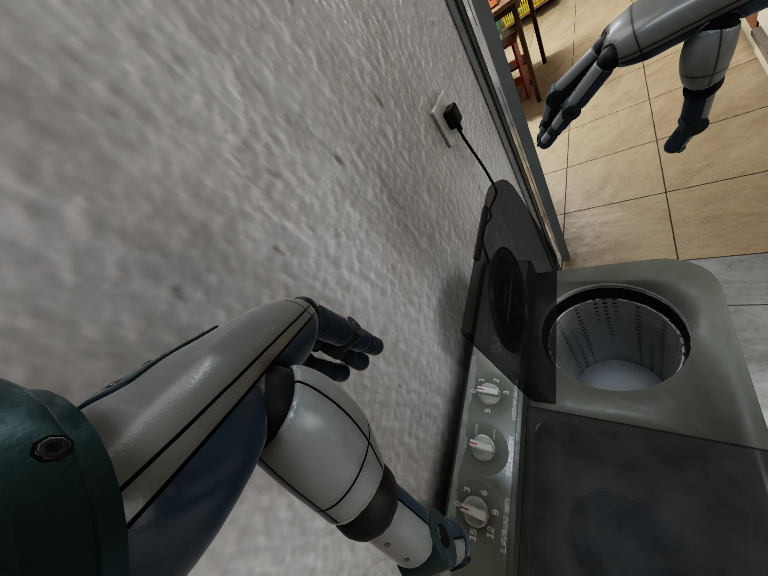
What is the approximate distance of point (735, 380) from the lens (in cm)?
38.3

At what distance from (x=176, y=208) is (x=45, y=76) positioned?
10.4cm

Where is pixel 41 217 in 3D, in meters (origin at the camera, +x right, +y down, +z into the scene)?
(-0.225, -0.046, 0.180)

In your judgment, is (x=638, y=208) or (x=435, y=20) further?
(x=638, y=208)

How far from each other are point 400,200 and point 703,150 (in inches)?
72.47

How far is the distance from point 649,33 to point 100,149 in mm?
414

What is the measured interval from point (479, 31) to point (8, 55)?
43.49 inches

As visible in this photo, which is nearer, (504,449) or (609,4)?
(504,449)

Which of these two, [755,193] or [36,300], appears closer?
[36,300]

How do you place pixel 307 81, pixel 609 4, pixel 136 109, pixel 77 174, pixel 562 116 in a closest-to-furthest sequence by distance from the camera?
pixel 77 174 < pixel 136 109 < pixel 562 116 < pixel 307 81 < pixel 609 4

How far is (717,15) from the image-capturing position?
18.5 cm

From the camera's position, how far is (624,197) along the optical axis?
1452 millimetres

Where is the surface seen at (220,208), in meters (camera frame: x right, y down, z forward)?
(-0.155, -0.075, 0.259)

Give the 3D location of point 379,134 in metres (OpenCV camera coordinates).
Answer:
(-0.007, -0.244, 0.436)

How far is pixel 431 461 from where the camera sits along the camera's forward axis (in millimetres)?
480

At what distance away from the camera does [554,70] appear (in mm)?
2538

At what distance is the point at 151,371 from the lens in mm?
63

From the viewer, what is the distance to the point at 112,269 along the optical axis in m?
0.203

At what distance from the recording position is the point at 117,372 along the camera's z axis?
20.1cm

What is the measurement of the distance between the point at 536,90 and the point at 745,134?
1.507m

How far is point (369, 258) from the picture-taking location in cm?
40.1

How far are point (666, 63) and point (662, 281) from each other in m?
2.343

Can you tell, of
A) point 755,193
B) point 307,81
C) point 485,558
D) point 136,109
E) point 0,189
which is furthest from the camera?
point 755,193
